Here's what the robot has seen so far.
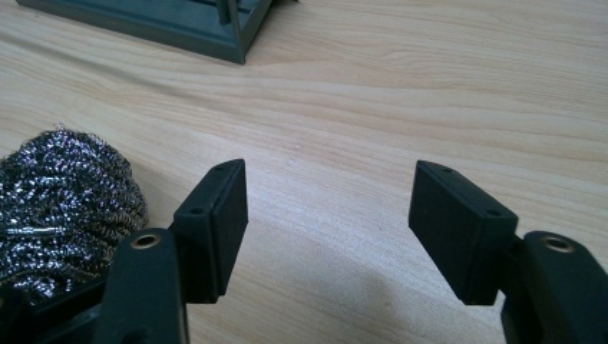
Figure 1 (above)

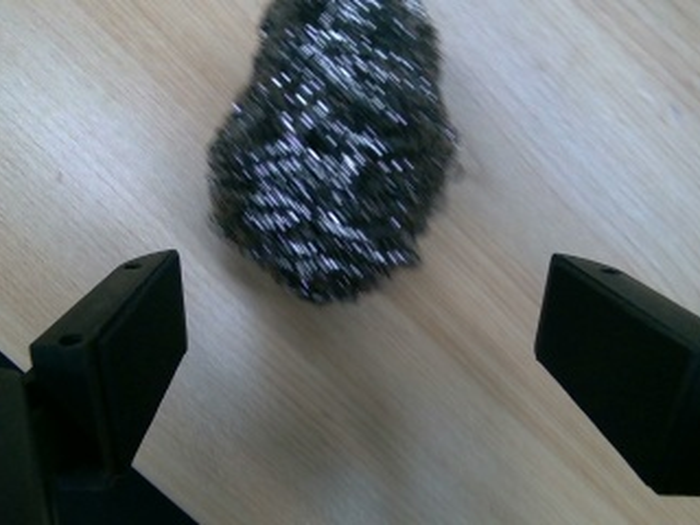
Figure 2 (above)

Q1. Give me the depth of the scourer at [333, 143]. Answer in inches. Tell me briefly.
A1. Somewhere near 3.5 in.

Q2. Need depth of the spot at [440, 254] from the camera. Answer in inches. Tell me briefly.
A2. Roughly 5.3 in from the viewpoint.

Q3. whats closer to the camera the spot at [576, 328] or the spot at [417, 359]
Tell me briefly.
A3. The spot at [576, 328] is in front.

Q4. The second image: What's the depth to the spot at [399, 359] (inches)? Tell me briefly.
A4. That's 5.4 in.

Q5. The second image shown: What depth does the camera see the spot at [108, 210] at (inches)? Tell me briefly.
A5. 5.1 in.

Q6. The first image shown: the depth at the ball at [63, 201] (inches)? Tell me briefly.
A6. It's roughly 3.9 in from the lens.

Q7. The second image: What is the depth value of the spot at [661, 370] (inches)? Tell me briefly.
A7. 2.8 in.

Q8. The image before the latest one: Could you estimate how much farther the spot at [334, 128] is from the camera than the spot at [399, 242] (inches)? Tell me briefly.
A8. by 1.5 in

